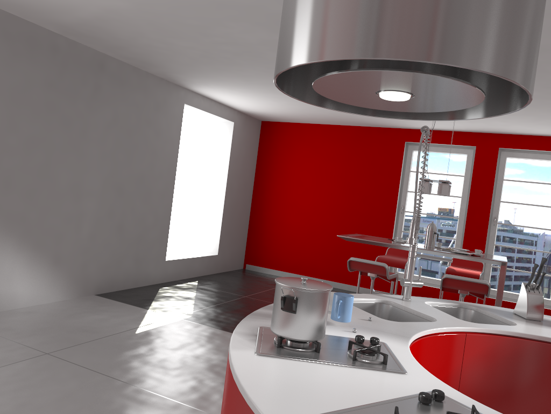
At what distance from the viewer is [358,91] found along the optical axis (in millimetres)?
1279

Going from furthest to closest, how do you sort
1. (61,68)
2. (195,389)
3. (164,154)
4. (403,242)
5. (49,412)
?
(164,154), (403,242), (61,68), (195,389), (49,412)

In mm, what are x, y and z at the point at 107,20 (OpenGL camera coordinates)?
(-1384, 1531, -3929)

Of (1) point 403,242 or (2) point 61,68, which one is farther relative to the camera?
(1) point 403,242

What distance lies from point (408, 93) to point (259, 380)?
2.71 ft

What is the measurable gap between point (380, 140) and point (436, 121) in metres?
1.14

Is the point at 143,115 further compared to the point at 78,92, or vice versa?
the point at 143,115

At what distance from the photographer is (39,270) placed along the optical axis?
4.63 m

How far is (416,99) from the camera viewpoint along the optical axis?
4.22 ft

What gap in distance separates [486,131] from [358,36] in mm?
6357

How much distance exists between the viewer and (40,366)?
3.24m

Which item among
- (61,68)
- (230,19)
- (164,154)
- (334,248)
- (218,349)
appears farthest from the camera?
(334,248)

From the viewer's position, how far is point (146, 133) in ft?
18.8

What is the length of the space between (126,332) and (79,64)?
2.65 meters

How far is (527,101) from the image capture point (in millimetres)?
1153

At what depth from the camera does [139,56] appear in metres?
4.95

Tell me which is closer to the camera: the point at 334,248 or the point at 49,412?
the point at 49,412

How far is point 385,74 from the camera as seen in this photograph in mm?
1078

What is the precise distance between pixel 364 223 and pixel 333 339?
5.95 meters

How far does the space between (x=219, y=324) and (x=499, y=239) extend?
4.30 metres

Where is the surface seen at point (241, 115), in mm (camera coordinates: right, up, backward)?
(-542, 1470, -7690)

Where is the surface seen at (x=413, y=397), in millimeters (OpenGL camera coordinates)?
(353, -487, -1222)

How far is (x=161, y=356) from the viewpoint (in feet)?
12.2
